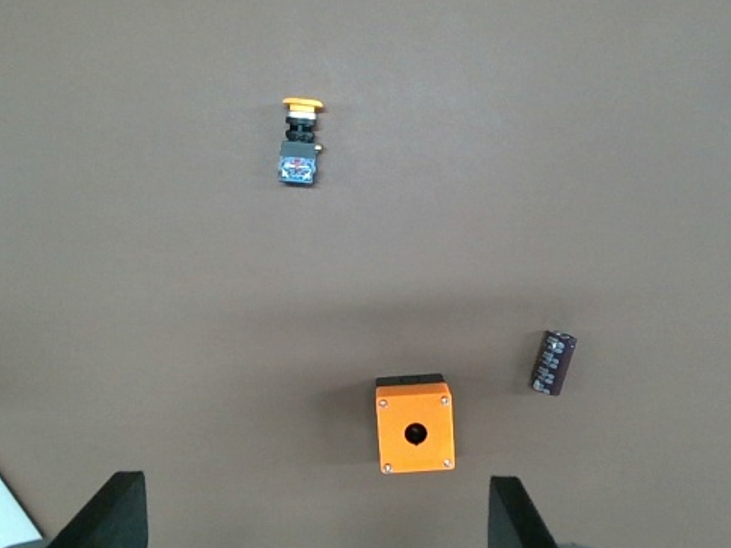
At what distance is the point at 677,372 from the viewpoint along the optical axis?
0.612 m

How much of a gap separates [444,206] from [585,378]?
0.770 feet

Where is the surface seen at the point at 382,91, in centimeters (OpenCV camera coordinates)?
(1.7, -17.9, 57.5)

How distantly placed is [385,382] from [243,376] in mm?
150

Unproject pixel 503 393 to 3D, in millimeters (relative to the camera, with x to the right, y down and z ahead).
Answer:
(146, 126, 617)

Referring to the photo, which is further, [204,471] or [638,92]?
[204,471]

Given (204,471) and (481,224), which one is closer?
(481,224)

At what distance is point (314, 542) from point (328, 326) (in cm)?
24.6

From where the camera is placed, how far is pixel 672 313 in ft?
1.978

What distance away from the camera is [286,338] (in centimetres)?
61.1

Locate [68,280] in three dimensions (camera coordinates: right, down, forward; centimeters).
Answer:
(-30.9, 0.6, 60.4)

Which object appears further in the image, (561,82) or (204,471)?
(204,471)

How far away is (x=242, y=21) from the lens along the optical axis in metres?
0.566

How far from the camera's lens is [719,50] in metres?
0.566

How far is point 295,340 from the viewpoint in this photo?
2.004 ft

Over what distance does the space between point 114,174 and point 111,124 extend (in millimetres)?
49

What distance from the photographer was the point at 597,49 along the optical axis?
0.567 meters

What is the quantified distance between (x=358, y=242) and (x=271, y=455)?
249 mm

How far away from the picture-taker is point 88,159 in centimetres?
58.6

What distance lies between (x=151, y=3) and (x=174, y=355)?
352 mm

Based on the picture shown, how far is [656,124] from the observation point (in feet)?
1.891
